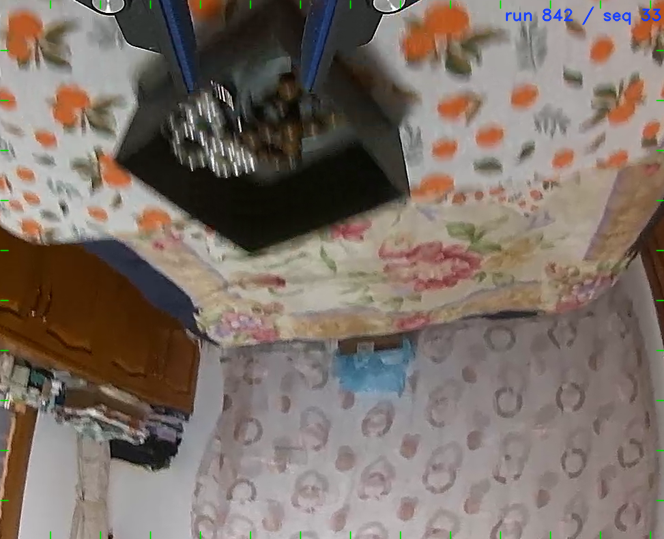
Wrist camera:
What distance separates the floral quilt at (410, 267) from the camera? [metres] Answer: 1.06
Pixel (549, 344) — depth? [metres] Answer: 1.86
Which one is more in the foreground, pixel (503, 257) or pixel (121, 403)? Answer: pixel (503, 257)
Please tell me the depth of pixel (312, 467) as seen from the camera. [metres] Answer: 1.92
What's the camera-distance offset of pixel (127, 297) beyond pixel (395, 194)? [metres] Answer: 1.51
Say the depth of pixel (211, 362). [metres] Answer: 2.27
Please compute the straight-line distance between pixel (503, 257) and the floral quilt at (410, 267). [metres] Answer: 0.26
